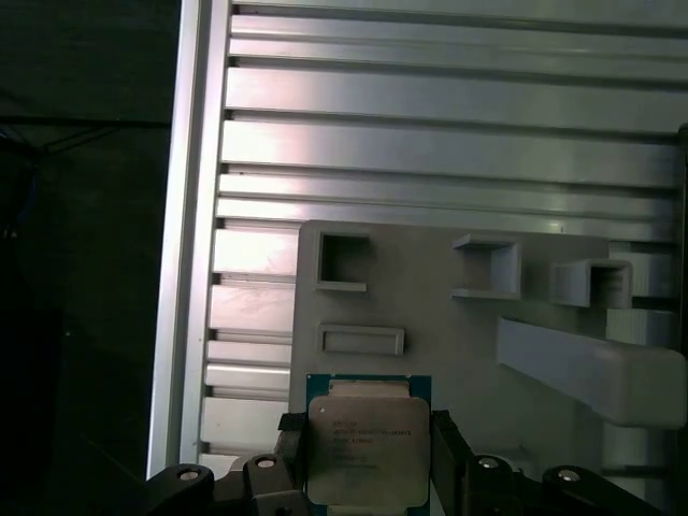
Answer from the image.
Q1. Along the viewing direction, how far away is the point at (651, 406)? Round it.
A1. 15 centimeters.

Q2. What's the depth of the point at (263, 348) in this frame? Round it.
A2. 30 centimeters.

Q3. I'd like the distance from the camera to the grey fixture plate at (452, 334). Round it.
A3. 29 centimeters.

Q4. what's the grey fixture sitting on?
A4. it's sitting on a ridged silver metal surface.

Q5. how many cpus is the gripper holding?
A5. just one

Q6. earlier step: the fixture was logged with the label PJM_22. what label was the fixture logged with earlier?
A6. PJM_22

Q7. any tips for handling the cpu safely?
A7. hold it gently by its edges and don't touch the contacts underneath.

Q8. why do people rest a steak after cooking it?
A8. so it keeps more of its juices

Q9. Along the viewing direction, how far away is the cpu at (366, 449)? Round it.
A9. 15 centimeters.

